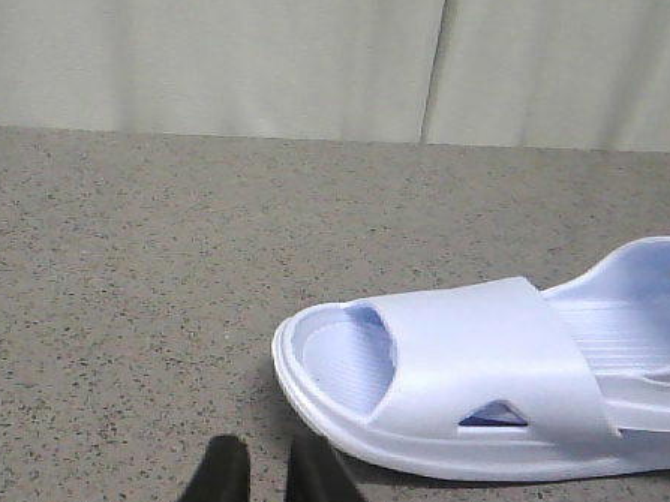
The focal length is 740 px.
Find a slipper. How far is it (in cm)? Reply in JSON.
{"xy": [612, 372], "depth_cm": 29.7}
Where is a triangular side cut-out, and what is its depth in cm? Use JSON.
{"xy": [499, 412], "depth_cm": 29.8}
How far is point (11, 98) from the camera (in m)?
0.559
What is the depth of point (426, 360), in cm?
29.8
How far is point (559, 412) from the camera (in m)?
0.292
